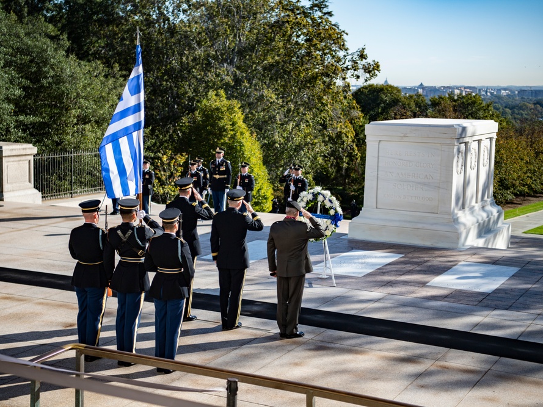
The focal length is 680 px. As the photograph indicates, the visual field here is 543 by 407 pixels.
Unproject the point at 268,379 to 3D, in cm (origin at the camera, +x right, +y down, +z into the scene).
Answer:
(-2, 96, 368)

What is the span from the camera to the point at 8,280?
33.8ft

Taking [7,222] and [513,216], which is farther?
[513,216]

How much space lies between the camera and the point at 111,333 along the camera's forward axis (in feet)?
26.3

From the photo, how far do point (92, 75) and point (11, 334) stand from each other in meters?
23.6

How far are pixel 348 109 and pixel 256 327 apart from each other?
92.5 feet

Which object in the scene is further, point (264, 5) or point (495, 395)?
point (264, 5)

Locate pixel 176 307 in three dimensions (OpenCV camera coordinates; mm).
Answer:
(-954, 1046, 6802)

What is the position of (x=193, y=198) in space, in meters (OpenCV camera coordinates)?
(-1.16, -0.08, 10.08)

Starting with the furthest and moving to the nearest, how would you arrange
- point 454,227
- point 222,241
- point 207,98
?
point 207,98, point 454,227, point 222,241

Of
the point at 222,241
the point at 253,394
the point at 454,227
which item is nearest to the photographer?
the point at 253,394

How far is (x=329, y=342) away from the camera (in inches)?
307

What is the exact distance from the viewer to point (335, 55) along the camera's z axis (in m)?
30.9

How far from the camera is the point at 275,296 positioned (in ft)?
32.2

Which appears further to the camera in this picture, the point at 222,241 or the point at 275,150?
the point at 275,150

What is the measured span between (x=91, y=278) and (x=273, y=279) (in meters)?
4.28

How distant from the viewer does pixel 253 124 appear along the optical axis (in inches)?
1204

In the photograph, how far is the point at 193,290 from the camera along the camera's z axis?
10027mm

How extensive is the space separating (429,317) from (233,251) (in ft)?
9.12

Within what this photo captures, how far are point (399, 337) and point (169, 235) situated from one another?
121 inches

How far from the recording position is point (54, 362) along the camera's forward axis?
7084 millimetres

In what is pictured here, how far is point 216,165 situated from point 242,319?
318 inches

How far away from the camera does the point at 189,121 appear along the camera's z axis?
31.2 metres
